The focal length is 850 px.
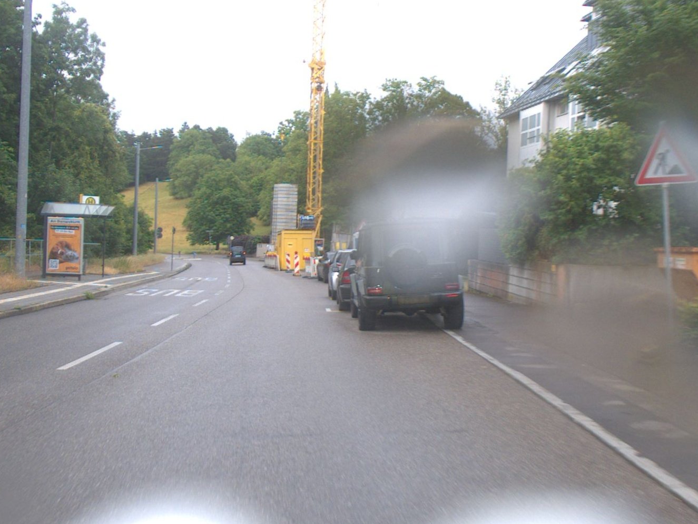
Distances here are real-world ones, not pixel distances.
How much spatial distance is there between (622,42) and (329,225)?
2378 inches

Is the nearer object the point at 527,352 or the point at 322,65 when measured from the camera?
the point at 527,352

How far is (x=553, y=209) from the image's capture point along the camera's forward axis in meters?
18.7

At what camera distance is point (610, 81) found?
19742mm

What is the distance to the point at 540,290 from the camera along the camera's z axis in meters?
20.6

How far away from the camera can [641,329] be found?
49.7ft

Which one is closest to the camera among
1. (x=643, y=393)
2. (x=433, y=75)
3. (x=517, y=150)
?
(x=643, y=393)

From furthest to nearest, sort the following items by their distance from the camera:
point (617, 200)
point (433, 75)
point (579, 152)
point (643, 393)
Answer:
point (433, 75) > point (617, 200) > point (579, 152) > point (643, 393)

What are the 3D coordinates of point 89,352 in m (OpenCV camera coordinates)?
(-3.81, 1.27, 12.51)

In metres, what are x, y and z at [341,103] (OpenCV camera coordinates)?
(-0.73, -13.94, 78.32)

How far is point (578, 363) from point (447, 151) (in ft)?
226

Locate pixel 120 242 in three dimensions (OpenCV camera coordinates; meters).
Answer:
(-16.27, -1.36, 60.48)

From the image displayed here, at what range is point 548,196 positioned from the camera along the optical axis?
18568mm

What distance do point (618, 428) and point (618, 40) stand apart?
13.7 meters

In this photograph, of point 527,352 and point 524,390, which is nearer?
point 524,390

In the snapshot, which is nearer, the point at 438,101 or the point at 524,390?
the point at 524,390

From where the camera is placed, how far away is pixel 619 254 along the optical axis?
18.5m

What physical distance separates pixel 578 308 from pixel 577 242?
154 cm

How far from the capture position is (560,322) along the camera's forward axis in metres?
16.4

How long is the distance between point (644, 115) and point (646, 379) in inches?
410

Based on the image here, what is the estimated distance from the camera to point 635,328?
50.1 ft

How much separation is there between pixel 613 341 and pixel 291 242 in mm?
50862

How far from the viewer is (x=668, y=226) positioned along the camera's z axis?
18.7m
